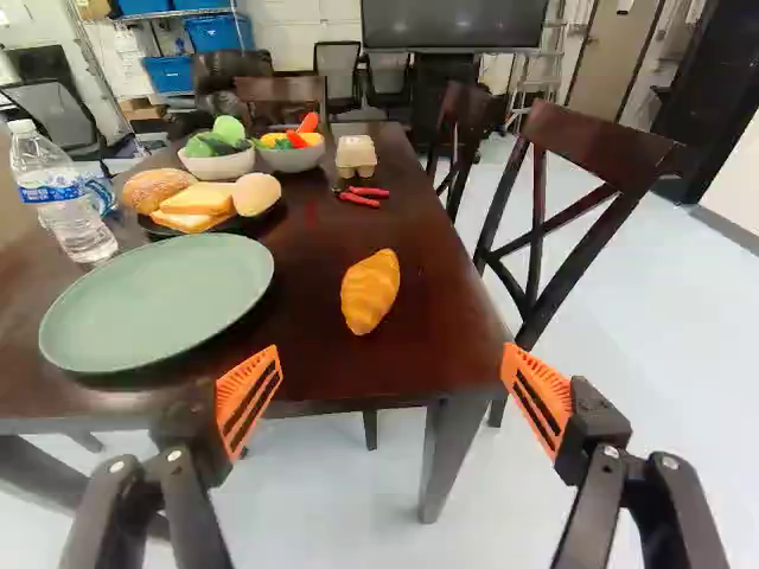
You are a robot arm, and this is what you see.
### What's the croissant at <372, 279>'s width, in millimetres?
about 63mm

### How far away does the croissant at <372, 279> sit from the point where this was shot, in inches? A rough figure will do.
about 12in

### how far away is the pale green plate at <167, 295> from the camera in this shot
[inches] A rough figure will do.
about 13in

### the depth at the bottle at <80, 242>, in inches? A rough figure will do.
about 15in

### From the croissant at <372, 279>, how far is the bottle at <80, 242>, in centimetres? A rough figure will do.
about 42cm

